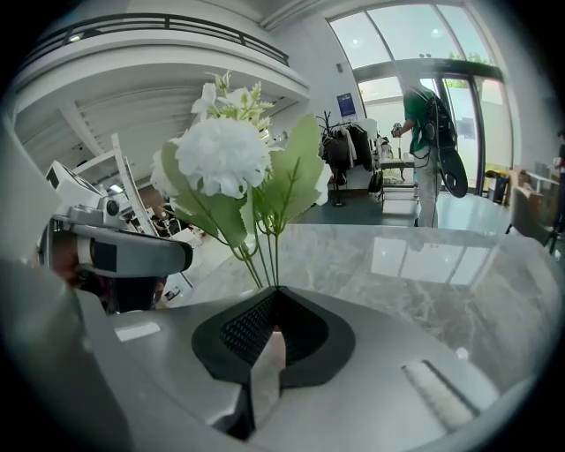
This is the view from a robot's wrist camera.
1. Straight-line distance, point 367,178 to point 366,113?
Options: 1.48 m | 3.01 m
1.48 m
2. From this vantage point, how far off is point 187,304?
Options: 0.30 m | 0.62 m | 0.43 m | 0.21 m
0.30 m
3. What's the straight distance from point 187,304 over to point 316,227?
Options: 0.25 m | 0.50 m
0.50 m
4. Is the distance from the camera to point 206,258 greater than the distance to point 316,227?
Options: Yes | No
Yes
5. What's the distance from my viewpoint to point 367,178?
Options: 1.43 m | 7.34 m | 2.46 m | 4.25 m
2.46 m
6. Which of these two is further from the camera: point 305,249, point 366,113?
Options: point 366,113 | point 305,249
point 366,113
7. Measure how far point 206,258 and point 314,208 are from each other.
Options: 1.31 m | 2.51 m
2.51 m
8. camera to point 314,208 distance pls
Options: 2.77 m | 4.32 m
2.77 m
